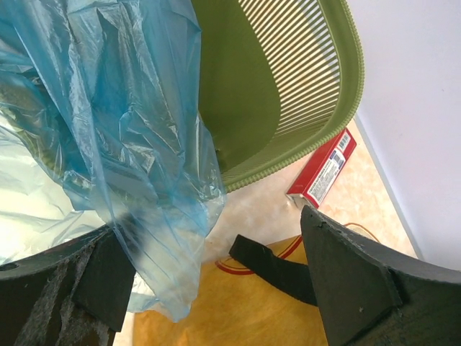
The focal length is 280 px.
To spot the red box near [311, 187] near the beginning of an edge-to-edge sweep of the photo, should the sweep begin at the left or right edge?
right
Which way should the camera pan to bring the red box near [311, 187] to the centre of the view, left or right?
right
